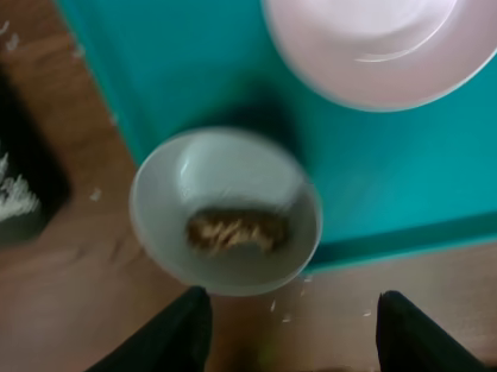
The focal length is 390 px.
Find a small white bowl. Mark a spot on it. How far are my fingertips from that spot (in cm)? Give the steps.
Where the fingertips would meet: pixel (292, 306), depth ≈ 9.5 cm
Small white bowl: pixel (221, 168), depth ≈ 27.4 cm
Forward = object depth - fingertip depth = 27.4 - 9.5 = 17.9 cm
Right of the fingertips ≈ -5.1 cm
Down from the fingertips ≈ -3.5 cm
Total distance = sqrt(forward^2 + right^2 + down^2) = sqrt(17.9^2 + (-5.1)^2 + (-3.5)^2) = 18.9 cm
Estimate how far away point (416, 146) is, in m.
0.258
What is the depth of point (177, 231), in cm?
27.1
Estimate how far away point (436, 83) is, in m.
0.197
